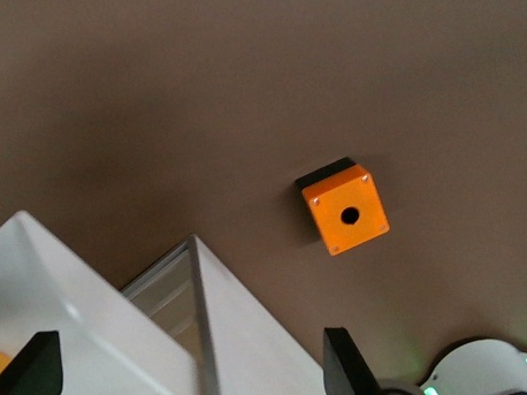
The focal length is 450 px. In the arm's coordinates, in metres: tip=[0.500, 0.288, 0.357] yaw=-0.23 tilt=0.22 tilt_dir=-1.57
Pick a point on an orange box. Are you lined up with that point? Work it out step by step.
Orange box: at (341, 195)
Spot straight below the gripper: (191, 122)
Error right in the picture ~ 0.160 m
Error up in the picture ~ -0.072 m
Picture right, in the arm's axes = (cos(yaw), sin(yaw)) = (cos(-0.23), sin(-0.23)) = (0.974, -0.228)
Picture up, in the arm's axes = (-sin(yaw), cos(yaw)) = (0.228, 0.974)
Move = error right * picture right + error up * picture up = 0.160 * (0.974, -0.228) + (-0.072) * (0.228, 0.974) = (0.139, -0.107) m
Goal = tip + move = (0.500, 0.288) + (0.139, -0.107) = (0.639, 0.181) m
Distance to move = sqrt(0.139**2 + (-0.107)**2) = 0.175 m
Lined up (within 0.02 m)? 0.175 >= 0.02, so no
